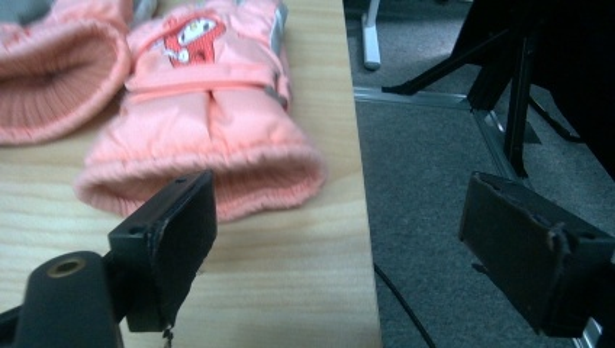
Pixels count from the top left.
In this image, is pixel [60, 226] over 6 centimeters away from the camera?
yes
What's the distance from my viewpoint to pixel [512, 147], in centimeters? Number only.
99.5
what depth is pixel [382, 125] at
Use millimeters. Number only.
1118
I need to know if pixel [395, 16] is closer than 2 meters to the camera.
yes
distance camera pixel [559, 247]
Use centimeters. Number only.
6.0
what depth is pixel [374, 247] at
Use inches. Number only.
32.2
